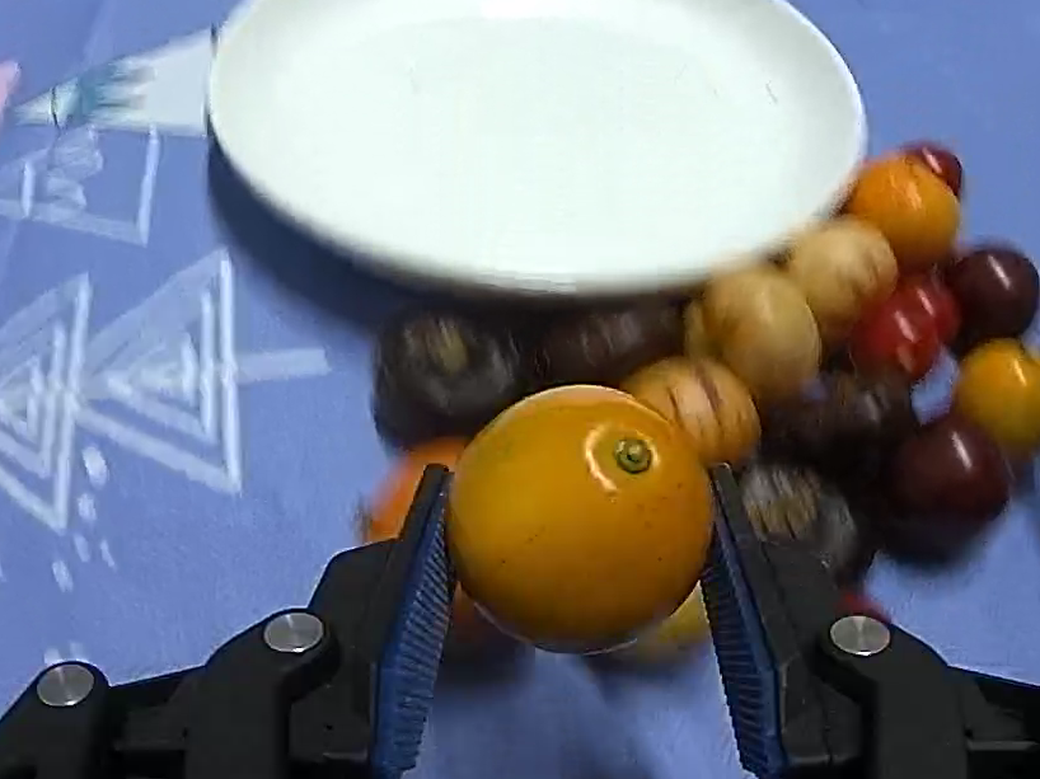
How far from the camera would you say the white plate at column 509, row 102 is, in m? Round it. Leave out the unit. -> 0.31
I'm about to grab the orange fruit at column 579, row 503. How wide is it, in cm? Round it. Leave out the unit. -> 4
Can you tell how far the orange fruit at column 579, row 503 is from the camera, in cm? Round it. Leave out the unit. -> 10
